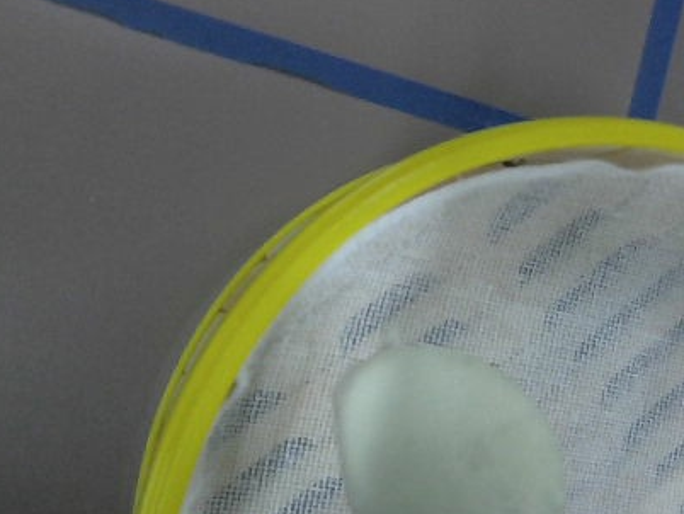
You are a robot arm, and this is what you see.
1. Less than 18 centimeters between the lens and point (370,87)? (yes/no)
no
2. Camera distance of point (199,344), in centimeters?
about 19.1 centimeters
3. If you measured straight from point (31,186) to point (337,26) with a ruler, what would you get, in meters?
about 0.095 meters
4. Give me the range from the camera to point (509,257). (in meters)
about 0.204 meters
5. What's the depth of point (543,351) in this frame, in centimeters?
about 21.0 centimeters
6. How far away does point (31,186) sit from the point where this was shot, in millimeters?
about 213 millimeters
